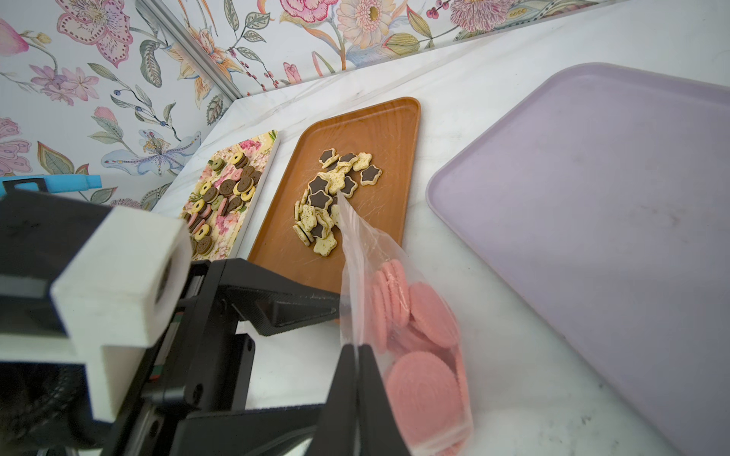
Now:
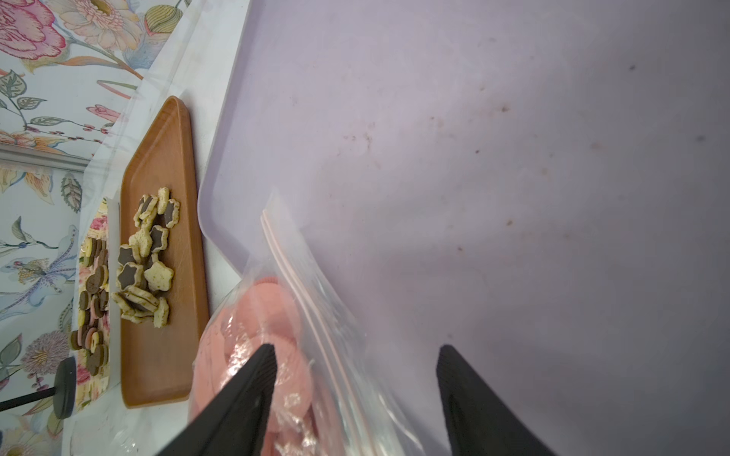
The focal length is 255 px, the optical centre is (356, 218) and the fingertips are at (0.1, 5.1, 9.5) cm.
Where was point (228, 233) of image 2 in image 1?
[452, 217]
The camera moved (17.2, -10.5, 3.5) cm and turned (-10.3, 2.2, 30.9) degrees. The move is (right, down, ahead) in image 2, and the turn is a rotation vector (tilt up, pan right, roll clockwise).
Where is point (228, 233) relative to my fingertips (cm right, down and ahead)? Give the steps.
Same point in image 1: (452, 217)
Lens distortion: small
Corrected for the turn = (452, 217) rotated by (10.3, -2.2, -30.9) degrees = (418, 125)
Parallax in x = 418 - 228 = 190 px
Pixels from centre = 418 - 356 = 62 px
Depth = (focal length · move right - pixels from centre · move ahead) / parallax = (255 · 17.2 - 62 · 3.5) / 190 = (4386 - 217) / 190 = 4169 / 190 = 21.9 cm
Right of the camera = (x - centre x) · depth / focal length = (228 - 356) · 21.9 / 255 = -11.0 cm
Down from the camera = (y - centre y) · depth / focal length = (233 - 218) · 21.9 / 255 = 1.3 cm
Offset = (right, down, depth) - fingertips = (-11.0, 1.3, 21.9) - (0.1, 5.1, 9.5) = (-11.1, -3.8, 12.4) cm
If I closed now, would that point be between the fingertips? no
